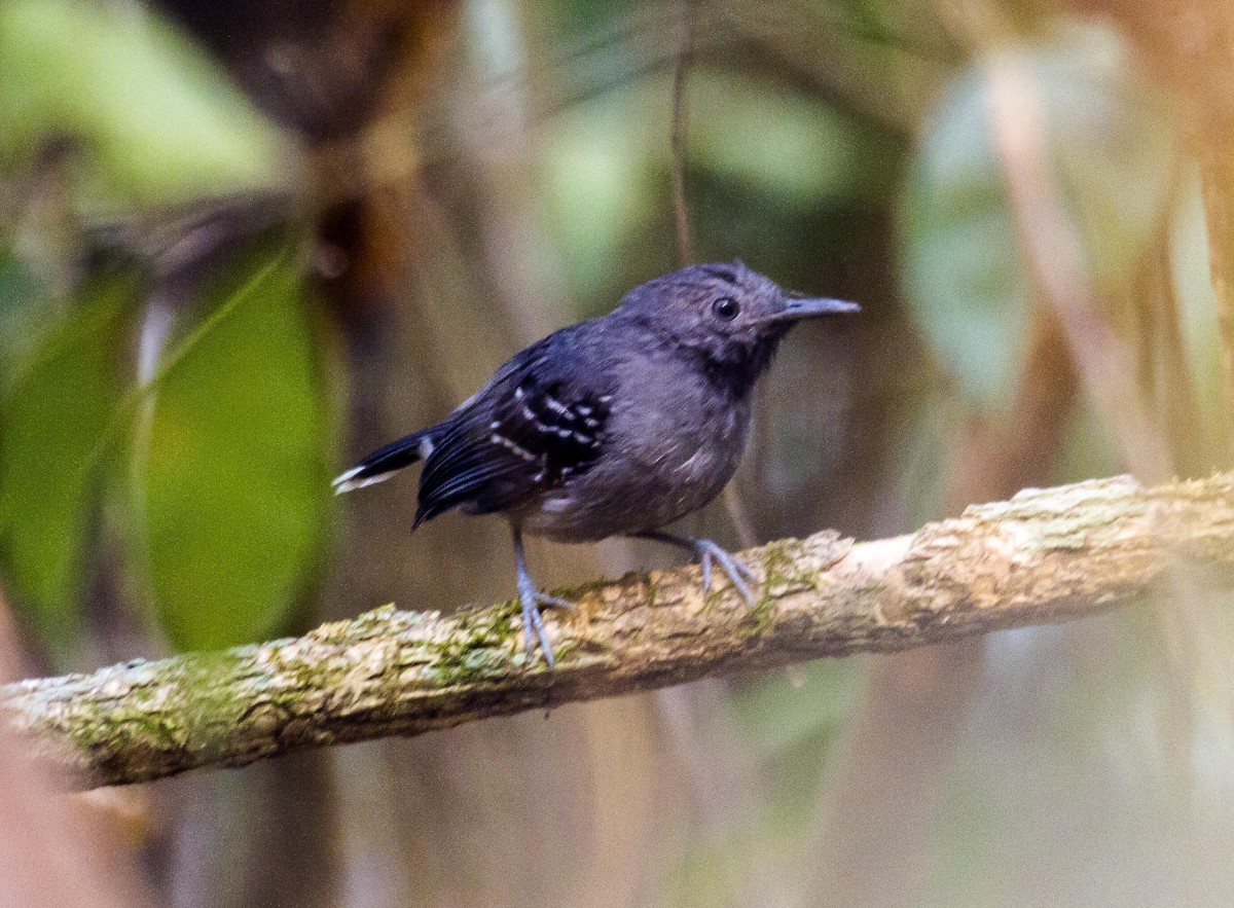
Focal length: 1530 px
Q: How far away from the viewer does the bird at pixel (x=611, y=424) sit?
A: about 26.8 centimetres
